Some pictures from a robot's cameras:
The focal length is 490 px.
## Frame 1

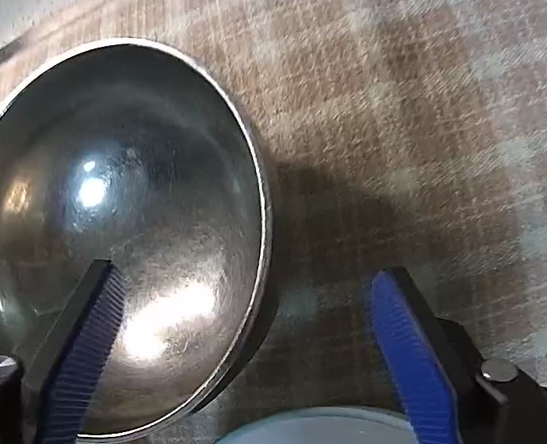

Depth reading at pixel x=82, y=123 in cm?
19
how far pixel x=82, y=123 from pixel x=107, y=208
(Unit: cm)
4
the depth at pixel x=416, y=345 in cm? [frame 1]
9
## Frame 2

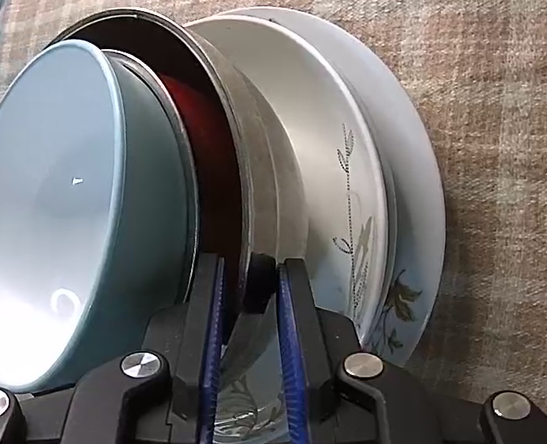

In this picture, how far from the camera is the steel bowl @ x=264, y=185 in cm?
12
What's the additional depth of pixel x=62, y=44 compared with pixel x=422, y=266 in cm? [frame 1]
10
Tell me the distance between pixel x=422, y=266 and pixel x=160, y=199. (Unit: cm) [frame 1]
11
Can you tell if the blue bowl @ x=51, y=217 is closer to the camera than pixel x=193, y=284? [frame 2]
No.
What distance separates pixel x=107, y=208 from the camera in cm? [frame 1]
19
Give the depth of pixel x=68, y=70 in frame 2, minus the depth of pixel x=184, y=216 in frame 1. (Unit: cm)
-5
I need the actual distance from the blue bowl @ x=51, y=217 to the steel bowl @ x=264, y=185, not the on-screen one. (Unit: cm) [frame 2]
8
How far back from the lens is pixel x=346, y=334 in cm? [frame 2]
10
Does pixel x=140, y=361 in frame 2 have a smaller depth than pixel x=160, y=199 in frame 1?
Yes.
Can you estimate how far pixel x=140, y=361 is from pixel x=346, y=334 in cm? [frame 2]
4
